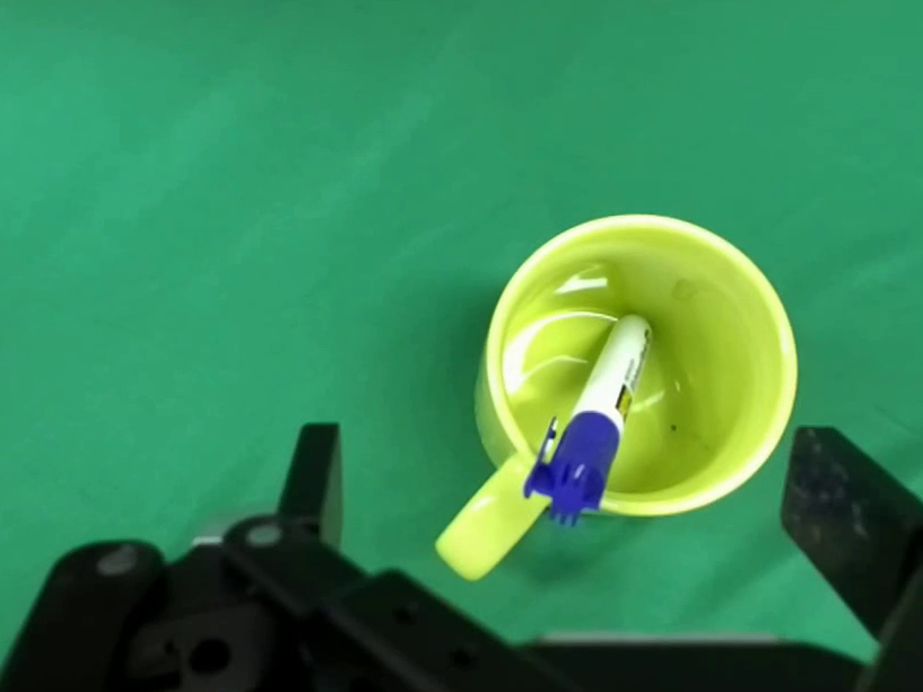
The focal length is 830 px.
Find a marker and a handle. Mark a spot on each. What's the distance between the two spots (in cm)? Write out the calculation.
Marker: pixel (567, 479), depth ≈ 20.5 cm
Handle: pixel (502, 513), depth ≈ 24.1 cm
Offset across the image ≈ 2.0 cm
Depth offset = 24.1 − 20.5 = 3.6 cm
Total distance = √(offset across the image² + depth offset²) = √(2.0² + 3.6²) = 4.1 cm
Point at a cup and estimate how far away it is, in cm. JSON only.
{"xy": [632, 264], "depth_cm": 27.3}
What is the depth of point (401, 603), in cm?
9.3
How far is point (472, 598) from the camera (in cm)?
31.4
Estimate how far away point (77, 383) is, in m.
0.330
